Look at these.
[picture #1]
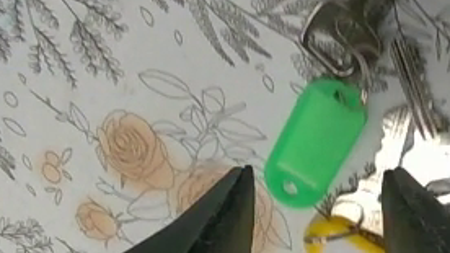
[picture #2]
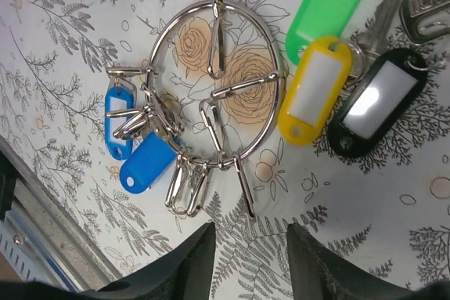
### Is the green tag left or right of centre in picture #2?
right

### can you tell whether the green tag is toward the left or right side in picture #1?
right

